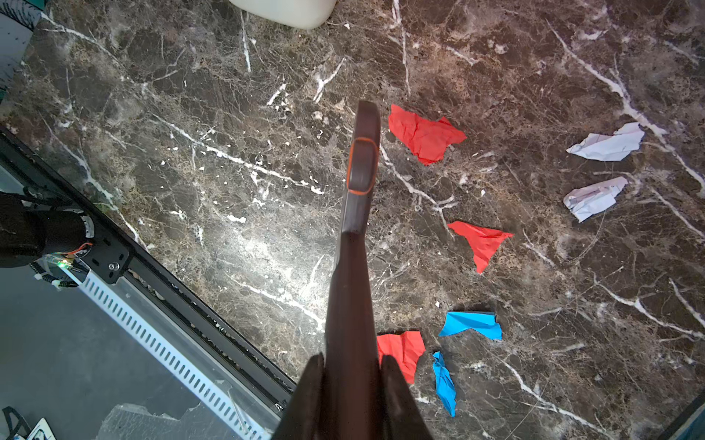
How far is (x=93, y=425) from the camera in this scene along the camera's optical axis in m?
0.439

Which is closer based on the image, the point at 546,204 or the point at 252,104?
the point at 546,204

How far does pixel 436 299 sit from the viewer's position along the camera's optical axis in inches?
13.89

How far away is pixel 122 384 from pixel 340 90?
1.923 ft

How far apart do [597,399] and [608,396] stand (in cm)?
1.4

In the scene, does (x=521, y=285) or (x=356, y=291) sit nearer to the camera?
(x=356, y=291)

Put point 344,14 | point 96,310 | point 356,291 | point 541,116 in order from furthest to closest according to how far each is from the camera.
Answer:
1. point 96,310
2. point 344,14
3. point 541,116
4. point 356,291

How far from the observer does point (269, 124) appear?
37.4 centimetres

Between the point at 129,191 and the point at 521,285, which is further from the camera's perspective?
the point at 129,191

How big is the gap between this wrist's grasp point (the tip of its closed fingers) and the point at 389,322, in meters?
0.287

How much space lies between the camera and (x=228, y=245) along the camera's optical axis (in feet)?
1.289

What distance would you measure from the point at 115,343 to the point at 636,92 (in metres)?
0.845

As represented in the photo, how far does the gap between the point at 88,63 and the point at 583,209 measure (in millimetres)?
774

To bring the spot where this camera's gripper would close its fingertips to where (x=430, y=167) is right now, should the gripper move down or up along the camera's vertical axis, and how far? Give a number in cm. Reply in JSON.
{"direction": "up", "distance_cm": 13.0}

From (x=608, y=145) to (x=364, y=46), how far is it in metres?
0.331

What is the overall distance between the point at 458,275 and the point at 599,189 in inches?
7.47

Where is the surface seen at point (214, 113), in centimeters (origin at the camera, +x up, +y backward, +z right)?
(16.8, -38.6, -21.1)

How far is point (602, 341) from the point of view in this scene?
0.325 metres

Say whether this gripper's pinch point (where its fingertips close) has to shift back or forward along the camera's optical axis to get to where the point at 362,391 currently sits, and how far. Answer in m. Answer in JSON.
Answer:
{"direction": "back", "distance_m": 0.017}

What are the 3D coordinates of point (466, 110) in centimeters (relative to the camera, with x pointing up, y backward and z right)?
(15.1, -33.6, 15.9)

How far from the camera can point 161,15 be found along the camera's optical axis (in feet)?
1.279

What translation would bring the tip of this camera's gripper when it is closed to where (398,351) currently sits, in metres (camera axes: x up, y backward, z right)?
(-0.115, -0.262, 0.071)

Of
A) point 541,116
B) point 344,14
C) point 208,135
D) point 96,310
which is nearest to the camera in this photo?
point 541,116

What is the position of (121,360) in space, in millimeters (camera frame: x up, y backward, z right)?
(-213, -426, -395)

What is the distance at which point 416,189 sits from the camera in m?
0.350

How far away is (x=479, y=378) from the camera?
35.0 centimetres

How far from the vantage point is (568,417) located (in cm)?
33.5
